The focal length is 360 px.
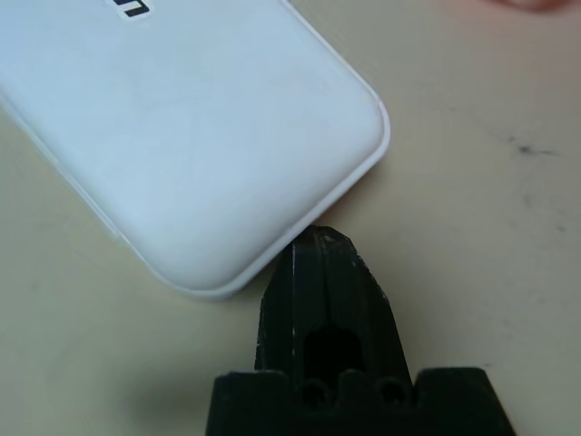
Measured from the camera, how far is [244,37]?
0.397ft

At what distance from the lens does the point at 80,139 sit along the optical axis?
10.3 centimetres

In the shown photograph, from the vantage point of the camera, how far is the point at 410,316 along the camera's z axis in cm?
12.7

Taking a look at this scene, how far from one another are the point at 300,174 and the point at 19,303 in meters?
0.094

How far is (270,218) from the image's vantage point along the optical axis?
10.4 centimetres

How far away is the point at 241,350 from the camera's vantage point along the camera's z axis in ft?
0.376

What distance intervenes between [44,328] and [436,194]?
0.144 meters

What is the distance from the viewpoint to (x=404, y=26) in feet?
0.528

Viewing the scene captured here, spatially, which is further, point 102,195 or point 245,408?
point 102,195

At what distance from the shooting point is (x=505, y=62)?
16.5cm

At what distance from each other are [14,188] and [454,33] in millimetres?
190

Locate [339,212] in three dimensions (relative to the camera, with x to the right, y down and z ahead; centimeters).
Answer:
(2.0, -0.2, 13.4)

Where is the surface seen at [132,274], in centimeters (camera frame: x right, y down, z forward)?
(-4.8, 1.8, 11.2)

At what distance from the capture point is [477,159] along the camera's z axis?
0.488 ft

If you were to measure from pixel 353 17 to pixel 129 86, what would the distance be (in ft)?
0.342

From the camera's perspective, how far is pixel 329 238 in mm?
105

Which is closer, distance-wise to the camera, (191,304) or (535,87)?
(191,304)

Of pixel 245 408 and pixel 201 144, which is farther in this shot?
pixel 201 144

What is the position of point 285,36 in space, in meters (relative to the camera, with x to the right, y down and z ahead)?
(0.000, -0.063, 0.124)

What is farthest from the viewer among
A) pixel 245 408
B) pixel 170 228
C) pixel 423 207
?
pixel 423 207

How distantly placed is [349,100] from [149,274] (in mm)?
87

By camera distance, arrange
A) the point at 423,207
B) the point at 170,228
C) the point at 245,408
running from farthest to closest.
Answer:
1. the point at 423,207
2. the point at 170,228
3. the point at 245,408

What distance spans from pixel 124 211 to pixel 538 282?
15.1 cm
